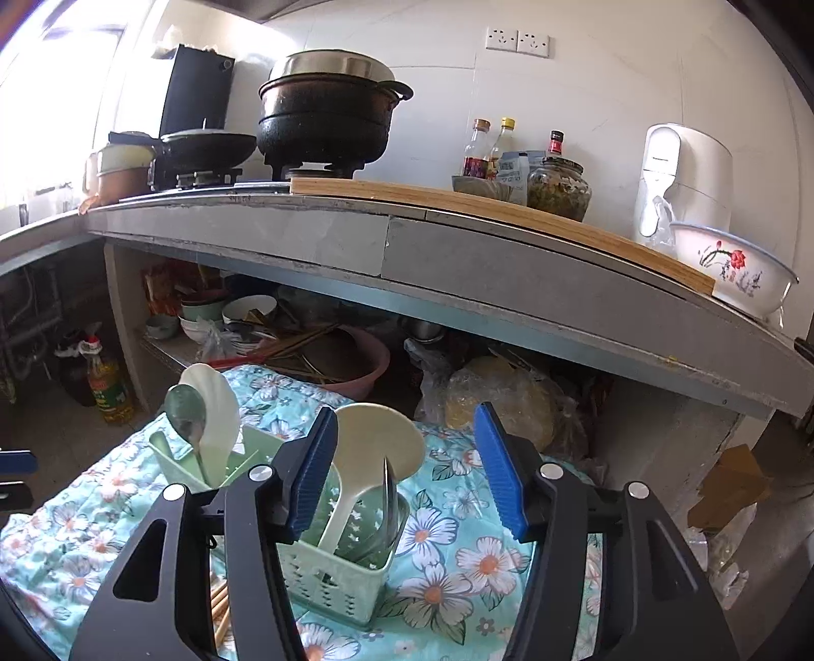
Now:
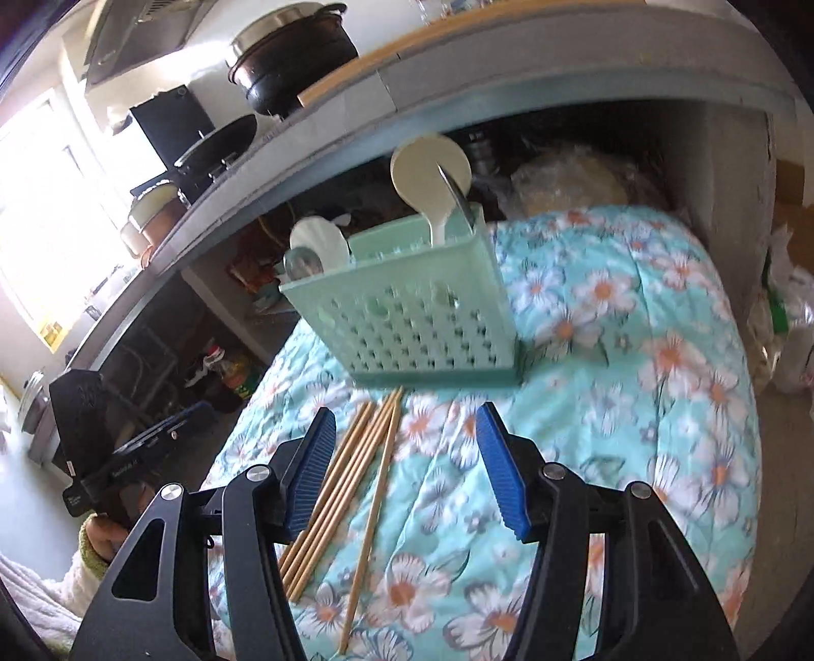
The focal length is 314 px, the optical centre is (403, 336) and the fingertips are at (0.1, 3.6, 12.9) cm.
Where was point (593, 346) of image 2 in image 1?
[455, 625]
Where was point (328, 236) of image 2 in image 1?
[225, 399]
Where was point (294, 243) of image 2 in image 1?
[190, 379]
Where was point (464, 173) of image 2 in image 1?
[404, 458]
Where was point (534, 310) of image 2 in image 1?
[410, 559]
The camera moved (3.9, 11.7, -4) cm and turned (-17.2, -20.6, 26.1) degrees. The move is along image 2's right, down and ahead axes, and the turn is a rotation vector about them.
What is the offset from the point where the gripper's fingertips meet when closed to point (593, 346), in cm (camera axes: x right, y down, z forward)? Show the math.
Same point in image 1: (455, 625)
Lens distortion: too large to triangulate
Estimated depth ≈ 22.6 cm
Right of the camera ≈ 15.8 cm
Down from the camera ≈ 0.9 cm
From the fingertips = (right, down, depth) - fingertips = (15.8, 0.9, 22.6) - (0.1, 3.6, 12.9) = (15.7, -2.7, 9.7) cm
Between the fingers? no
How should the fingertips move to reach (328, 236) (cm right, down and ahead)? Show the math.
Same point in image 1: (225, 399)
Lens distortion: too large to triangulate
Estimated depth ≈ 29.2 cm
Right of the camera ≈ -7.4 cm
Down from the camera ≈ -9.9 cm
From the fingertips = (right, down, depth) - fingertips = (-7.4, -9.9, 29.2) - (0.1, 3.6, 12.9) = (-7.5, -13.5, 16.3) cm
Between the fingers? no
